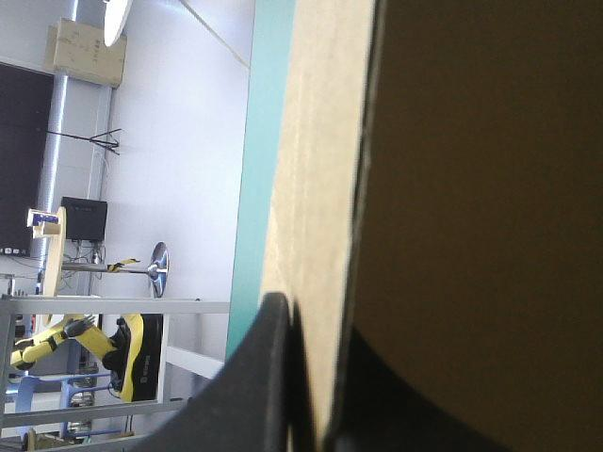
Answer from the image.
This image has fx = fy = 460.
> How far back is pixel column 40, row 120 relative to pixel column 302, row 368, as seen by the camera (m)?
Around 4.09 meters
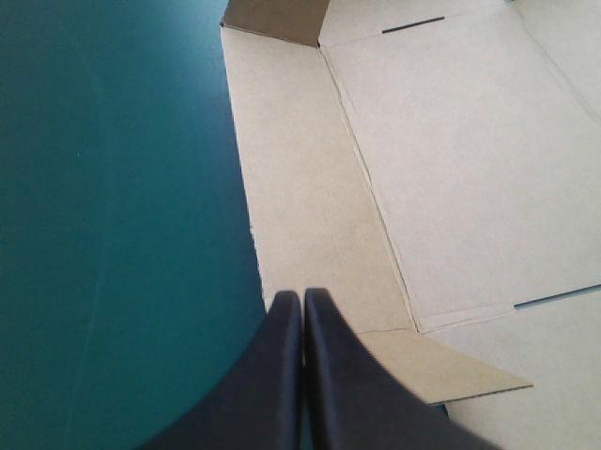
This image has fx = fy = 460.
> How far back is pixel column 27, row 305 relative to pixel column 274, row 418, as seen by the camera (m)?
Around 0.27 meters
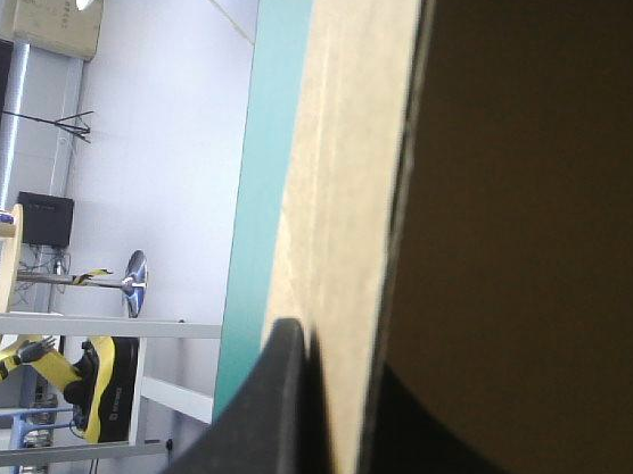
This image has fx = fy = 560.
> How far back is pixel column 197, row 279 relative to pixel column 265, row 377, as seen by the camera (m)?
Around 2.19 meters
